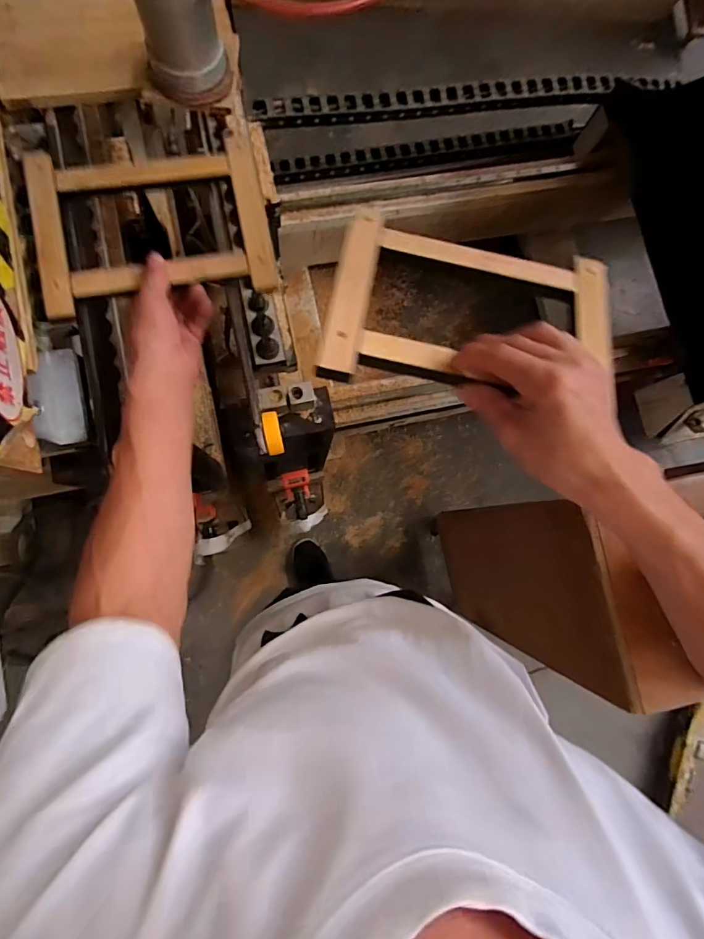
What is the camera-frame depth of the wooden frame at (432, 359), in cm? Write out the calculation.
Opposite edges: (330, 296), (609, 302)
Actual size parallel to the image plane ≈ 23.6 cm
Apparent size = √((609 - 330)² + (302 - 296)²) = 279 px
Focal length ≈ 460 px
Depth = focal length × actual size / apparent size = 460 × 23.6 / 279 = 38.9 cm
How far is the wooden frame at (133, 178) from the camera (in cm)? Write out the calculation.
Opposite edges: (33, 239), (264, 206)
Actual size parallel to the image plane ≈ 25.6 cm
Apparent size = √((264 - 33)² + (239 - 206)²) = 233 px
Depth = focal length × actual size / apparent size = 460 × 25.6 / 233 = 50.5 cm
